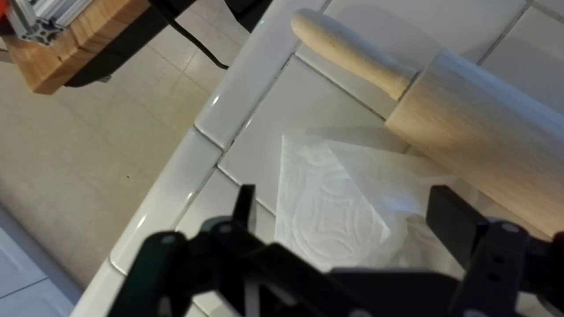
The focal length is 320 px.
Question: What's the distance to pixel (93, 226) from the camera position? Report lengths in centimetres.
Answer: 146

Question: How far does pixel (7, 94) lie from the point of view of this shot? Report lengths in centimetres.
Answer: 153

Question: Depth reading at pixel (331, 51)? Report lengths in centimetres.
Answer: 20

